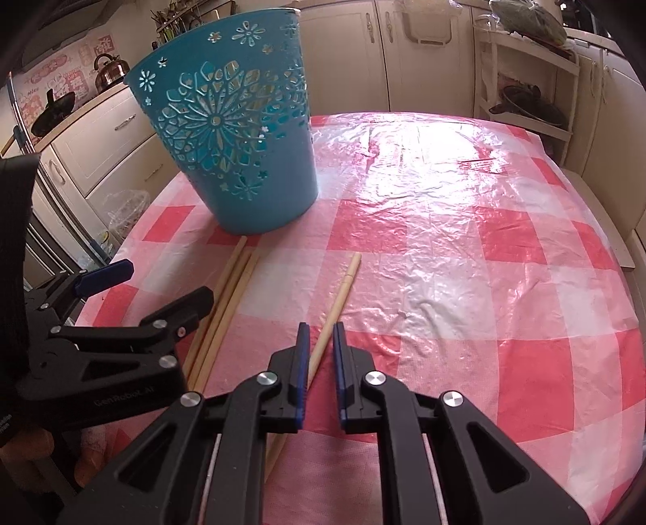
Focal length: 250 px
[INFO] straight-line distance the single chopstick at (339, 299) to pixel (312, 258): 3.9 cm
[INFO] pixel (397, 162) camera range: 22.6 cm
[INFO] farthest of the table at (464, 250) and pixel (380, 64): pixel (380, 64)
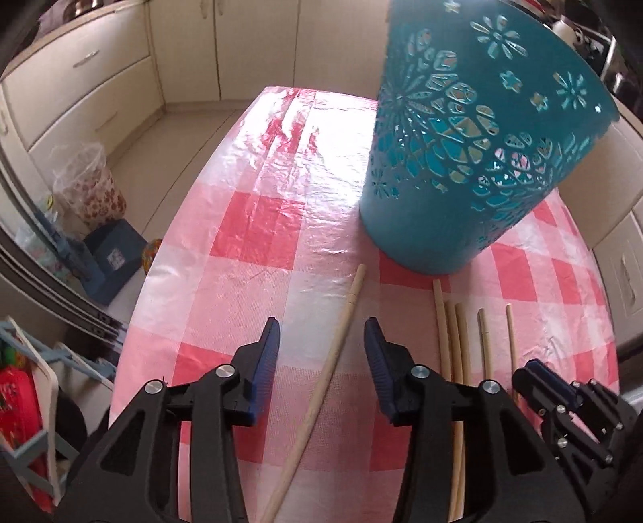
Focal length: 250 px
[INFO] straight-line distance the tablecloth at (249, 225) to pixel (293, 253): 3.7 cm
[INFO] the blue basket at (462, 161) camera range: 8.2 cm
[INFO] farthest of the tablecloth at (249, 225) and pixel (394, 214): the tablecloth at (249, 225)
